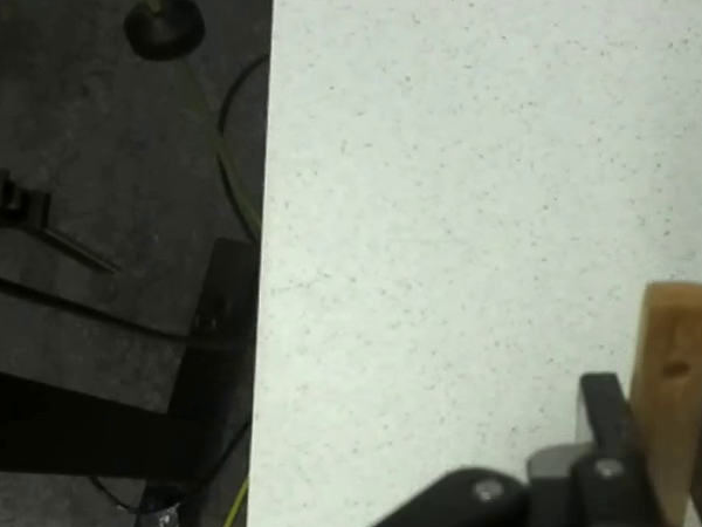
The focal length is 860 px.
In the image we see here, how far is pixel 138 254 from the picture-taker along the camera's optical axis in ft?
4.381

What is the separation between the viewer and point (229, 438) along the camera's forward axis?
1.168 m

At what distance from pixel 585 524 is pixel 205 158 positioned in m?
1.299

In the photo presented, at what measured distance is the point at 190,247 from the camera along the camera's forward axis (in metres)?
1.327

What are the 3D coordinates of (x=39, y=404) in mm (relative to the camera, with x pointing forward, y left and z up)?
(779, 262, -122)

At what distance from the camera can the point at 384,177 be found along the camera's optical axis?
42.2cm

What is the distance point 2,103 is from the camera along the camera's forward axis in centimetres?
144.0

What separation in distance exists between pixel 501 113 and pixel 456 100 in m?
0.023

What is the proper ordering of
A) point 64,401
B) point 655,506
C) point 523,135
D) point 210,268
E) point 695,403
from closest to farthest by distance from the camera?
point 655,506
point 695,403
point 523,135
point 64,401
point 210,268

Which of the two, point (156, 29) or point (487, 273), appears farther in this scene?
point (156, 29)

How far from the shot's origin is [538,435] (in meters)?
0.374

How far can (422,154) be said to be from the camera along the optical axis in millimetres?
423

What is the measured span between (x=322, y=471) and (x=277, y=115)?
6.89 inches

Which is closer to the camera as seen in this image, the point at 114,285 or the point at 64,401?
the point at 64,401

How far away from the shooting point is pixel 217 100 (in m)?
1.418

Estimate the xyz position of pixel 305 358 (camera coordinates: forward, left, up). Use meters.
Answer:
(0.400, 0.020, -0.044)

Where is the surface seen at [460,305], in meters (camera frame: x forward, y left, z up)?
(0.398, -0.051, -0.019)

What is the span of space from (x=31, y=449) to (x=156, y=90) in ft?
2.526

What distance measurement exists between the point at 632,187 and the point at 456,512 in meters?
0.323

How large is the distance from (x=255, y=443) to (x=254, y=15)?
1171mm

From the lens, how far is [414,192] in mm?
417

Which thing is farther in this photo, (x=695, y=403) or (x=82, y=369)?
(x=82, y=369)

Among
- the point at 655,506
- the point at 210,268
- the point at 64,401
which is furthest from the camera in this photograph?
the point at 210,268
